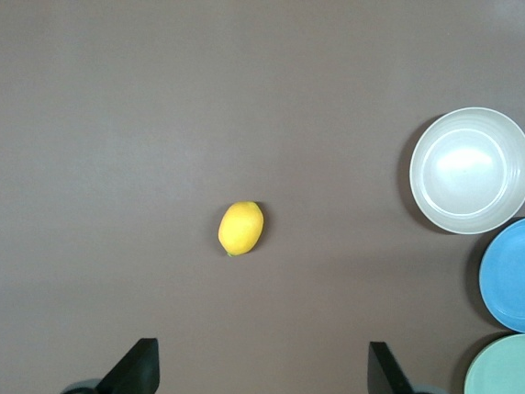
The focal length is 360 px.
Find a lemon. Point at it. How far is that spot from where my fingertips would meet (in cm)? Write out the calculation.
Where the fingertips would meet: pixel (264, 359), depth ≈ 16.4 cm
Lemon: pixel (240, 229), depth ≈ 52.9 cm
Ahead = object depth - fingertip depth = 52.9 - 16.4 = 36.5 cm
Right of the fingertips ≈ -5.9 cm
Down from the fingertips ≈ -5.5 cm
Distance = sqrt(ahead^2 + right^2 + down^2) = sqrt(36.5^2 + (-5.9)^2 + (-5.5)^2) = 37.4 cm
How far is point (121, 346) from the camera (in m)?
0.602
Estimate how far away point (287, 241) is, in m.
0.587
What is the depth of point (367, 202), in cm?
58.3
